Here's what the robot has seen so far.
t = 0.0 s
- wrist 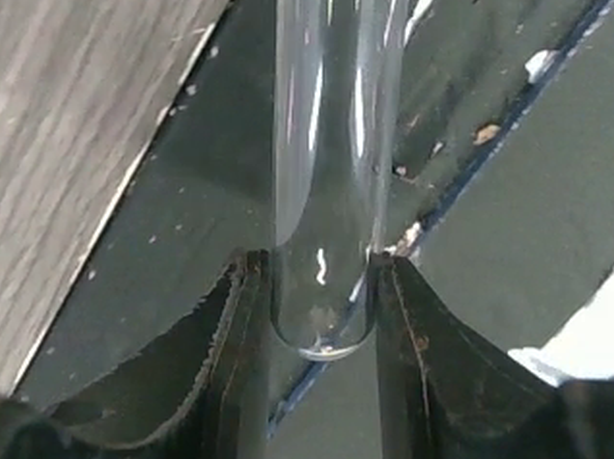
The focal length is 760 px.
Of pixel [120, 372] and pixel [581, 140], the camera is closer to pixel [120, 372].
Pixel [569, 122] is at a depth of 15.5 cm.
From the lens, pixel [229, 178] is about 16.4 cm away.
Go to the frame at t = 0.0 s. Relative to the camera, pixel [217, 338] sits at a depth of 10.0 cm.
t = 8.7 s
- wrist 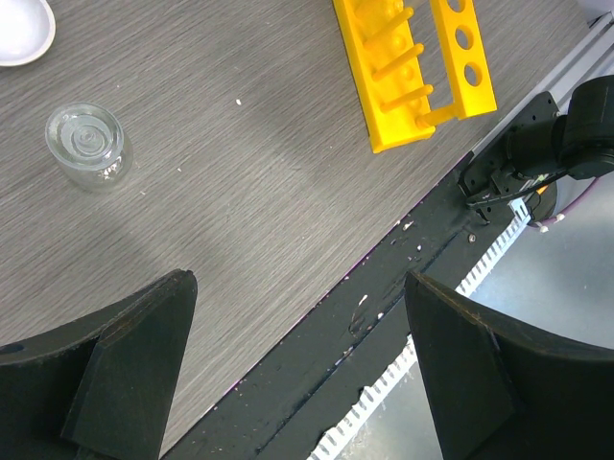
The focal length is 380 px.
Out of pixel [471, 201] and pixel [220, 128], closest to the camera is pixel [220, 128].
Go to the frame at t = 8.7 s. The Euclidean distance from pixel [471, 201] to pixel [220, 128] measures 28.8 cm.
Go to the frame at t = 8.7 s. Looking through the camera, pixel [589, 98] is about 35.7 cm away.
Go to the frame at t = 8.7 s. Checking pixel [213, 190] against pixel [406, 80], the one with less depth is pixel [213, 190].
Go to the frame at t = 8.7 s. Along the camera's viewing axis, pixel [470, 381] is 9.2 cm out.
